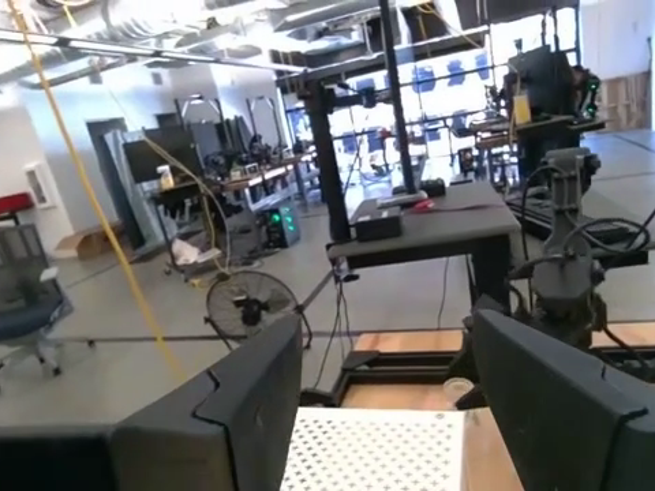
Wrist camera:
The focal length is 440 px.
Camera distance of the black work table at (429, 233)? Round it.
106 centimeters

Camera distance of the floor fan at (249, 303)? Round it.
260 centimeters

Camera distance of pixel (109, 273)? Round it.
535 centimeters

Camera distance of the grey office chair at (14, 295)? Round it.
323 centimeters

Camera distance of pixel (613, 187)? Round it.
423 centimeters

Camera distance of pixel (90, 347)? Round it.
340 centimeters

